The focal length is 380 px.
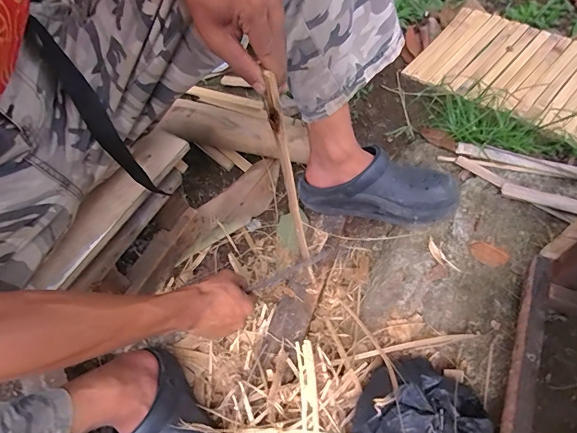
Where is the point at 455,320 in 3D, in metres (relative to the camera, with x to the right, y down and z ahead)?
(0.263, 0.164, 0.605)

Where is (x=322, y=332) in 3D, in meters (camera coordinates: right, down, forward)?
(0.054, 0.188, 0.620)

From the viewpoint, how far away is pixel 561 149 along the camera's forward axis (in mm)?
743

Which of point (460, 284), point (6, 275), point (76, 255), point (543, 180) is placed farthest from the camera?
point (543, 180)

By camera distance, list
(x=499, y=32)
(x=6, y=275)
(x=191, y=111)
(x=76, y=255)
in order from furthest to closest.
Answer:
(x=499, y=32), (x=191, y=111), (x=76, y=255), (x=6, y=275)

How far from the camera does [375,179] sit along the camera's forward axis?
624 mm

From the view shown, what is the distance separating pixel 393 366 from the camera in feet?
1.737

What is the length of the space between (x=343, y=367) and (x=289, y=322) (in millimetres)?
109

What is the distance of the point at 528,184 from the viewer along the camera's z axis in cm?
70.2

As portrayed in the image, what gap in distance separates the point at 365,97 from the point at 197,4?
2.122 ft

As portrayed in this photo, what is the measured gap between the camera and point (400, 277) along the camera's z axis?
64.3cm

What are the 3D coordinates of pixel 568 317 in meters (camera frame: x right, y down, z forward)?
(0.427, 0.154, 0.584)

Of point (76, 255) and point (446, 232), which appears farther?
point (446, 232)

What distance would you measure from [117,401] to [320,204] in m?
0.426

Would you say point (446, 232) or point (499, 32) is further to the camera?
point (499, 32)

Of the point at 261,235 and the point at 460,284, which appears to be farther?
the point at 261,235

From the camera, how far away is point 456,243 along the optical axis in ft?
2.178

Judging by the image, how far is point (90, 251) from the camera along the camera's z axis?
1.635ft

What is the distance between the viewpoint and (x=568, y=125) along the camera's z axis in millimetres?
722

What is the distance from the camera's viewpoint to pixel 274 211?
775mm

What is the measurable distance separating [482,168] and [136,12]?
0.621 metres

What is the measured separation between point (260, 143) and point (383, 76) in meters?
0.376

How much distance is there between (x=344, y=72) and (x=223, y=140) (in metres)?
0.362
